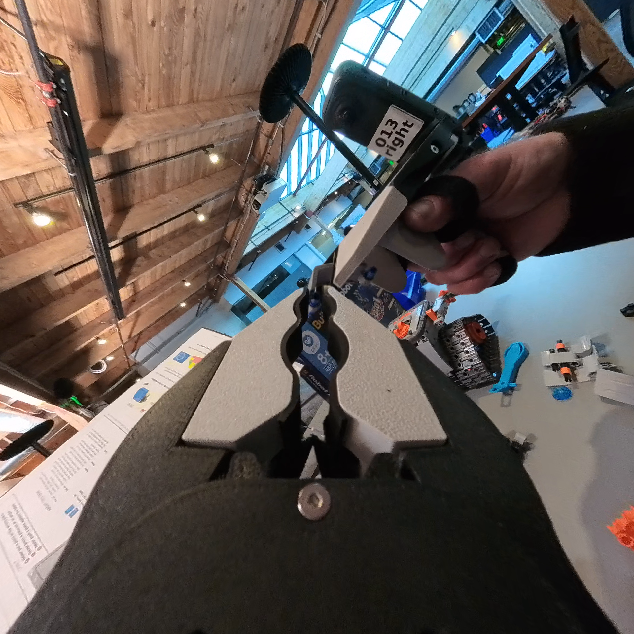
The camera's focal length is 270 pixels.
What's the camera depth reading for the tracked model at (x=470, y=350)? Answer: Approximately 0.35 m
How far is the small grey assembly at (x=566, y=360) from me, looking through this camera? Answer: Approximately 0.28 m
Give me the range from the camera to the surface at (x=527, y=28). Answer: Approximately 4.13 m
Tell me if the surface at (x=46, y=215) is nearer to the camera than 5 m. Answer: Yes
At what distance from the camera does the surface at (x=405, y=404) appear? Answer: Approximately 0.07 m
